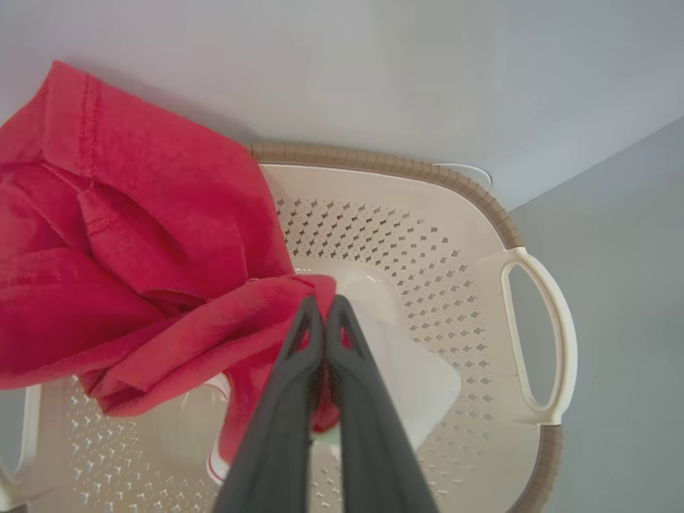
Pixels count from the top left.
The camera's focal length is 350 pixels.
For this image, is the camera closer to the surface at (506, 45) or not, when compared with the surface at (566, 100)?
yep
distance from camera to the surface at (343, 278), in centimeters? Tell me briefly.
It's 33.6 cm away.
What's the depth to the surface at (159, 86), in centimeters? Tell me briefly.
Roughly 16.0 cm from the viewpoint.
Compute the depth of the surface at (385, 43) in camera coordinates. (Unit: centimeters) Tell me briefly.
Its depth is about 15.1 cm.
